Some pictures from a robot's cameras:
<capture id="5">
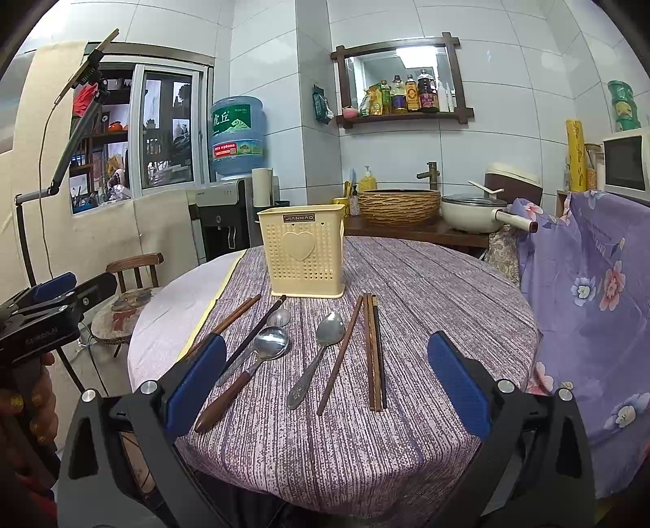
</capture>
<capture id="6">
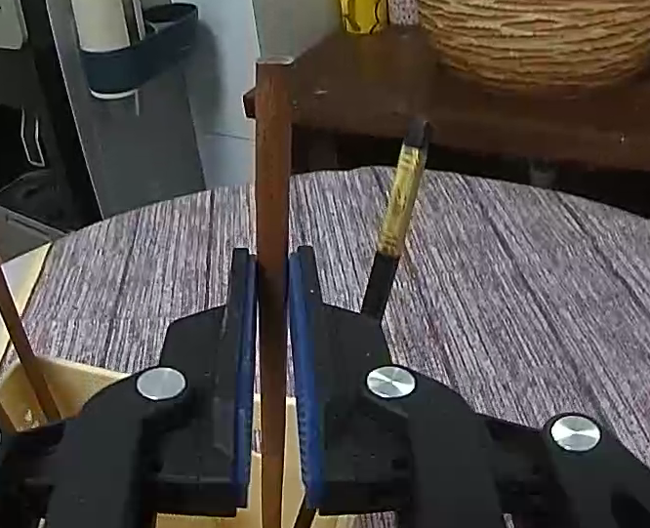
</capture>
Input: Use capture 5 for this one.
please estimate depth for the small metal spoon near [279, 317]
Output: Approx. 35.6 cm
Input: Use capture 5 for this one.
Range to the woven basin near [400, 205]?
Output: Approx. 92.1 cm
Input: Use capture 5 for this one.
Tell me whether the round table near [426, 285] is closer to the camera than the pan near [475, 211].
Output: Yes
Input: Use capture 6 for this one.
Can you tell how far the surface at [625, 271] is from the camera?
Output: Approx. 44.5 cm
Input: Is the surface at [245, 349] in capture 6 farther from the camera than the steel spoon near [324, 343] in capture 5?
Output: No
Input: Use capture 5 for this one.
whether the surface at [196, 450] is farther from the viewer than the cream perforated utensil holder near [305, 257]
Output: No
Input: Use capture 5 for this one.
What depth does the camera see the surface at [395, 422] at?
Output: Approx. 18.1 cm
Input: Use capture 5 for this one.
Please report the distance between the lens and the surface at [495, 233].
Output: Approx. 76.5 cm
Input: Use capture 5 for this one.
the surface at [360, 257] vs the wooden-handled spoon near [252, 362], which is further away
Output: The surface at [360, 257]
